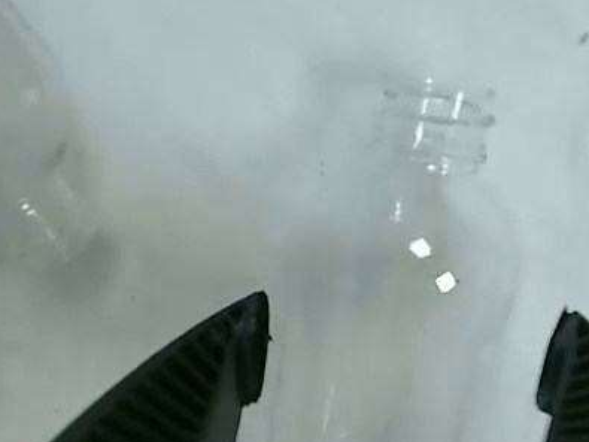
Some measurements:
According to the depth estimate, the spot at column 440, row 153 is 147 mm from the camera.
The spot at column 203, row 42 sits 147 mm from the camera.
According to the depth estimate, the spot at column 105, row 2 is 147 mm from the camera.
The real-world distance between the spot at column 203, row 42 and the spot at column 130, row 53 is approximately 16 mm.
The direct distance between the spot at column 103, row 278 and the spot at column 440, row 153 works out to 84 mm.
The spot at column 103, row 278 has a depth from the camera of 163 mm.
